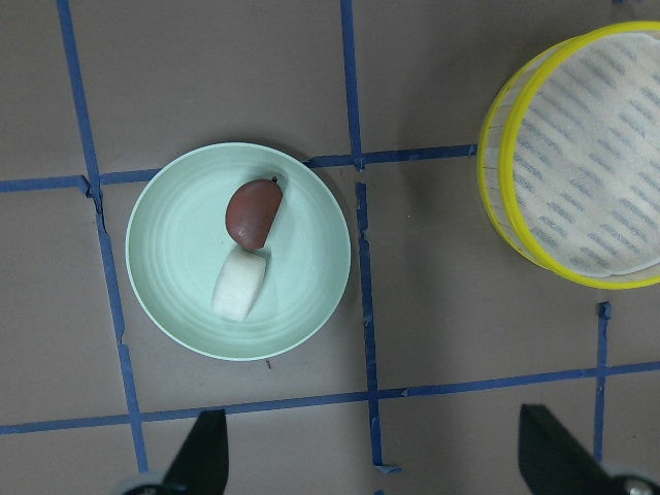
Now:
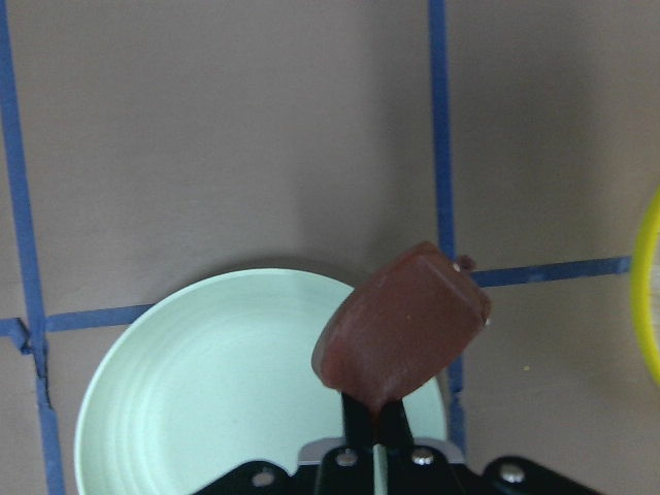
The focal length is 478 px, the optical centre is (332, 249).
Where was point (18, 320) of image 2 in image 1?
[82, 176]
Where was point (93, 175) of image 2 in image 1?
[126, 83]
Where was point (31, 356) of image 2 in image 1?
[92, 199]
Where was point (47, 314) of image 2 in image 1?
[101, 173]
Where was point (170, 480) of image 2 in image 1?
[181, 278]
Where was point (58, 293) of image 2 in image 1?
[107, 160]
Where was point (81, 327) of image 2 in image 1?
[122, 182]
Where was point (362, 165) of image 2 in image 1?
[300, 78]
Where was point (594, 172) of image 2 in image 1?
[454, 85]
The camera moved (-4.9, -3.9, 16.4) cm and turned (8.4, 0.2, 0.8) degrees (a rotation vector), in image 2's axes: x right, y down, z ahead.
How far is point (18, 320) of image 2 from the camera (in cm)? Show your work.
In image 1: (82, 176)
Lens distortion: small
With the camera's turn undone = (82, 176) rotated by (-8.4, -0.2, -0.8) degrees = (82, 250)
Shift in y = 250 − 320 = -70 px
Pixels from centre = 250 − 249 = 1 px
Depth = (focal length × move down − pixels from centre × move ahead) / shift = (478 × (-3.9) − 1 × 16.4) / (-70) = (-1864.2 − 16.4) / (-70) = -1880.6 / (-70) = 26.9 cm
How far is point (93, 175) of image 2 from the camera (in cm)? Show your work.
In image 1: (126, 83)
Lens distortion: small
With the camera's turn undone = (126, 83) rotated by (-8.4, -0.2, -0.8) degrees = (130, 161)
Shift in x = 130 − 93 = 37 px
Pixels from centre = 130 − 332 = -202 px
Depth = (focal length × move right − pixels from centre × move ahead) / shift = (478 × (-4.9) − (-202) × 16.4) / 37 = (-2342.2 − (-3312.8)) / 37 = 970.6 / 37 = 26.2 cm
